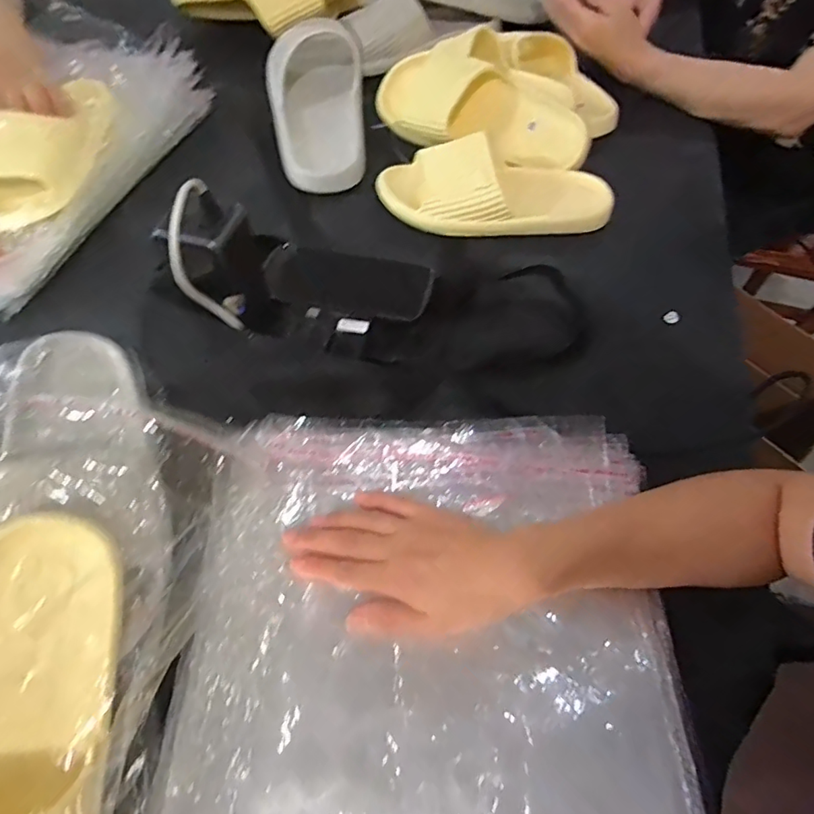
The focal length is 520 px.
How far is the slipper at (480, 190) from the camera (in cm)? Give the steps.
Opposite edges: (374, 187), (611, 187)
Physical size across the view ≈ 25.1 cm
Size in the image = 611 - 374 = 237 px
Distance from the camera = focal length * physical size / size in the image = 520 * 25.1 / 237 = 55.1 cm
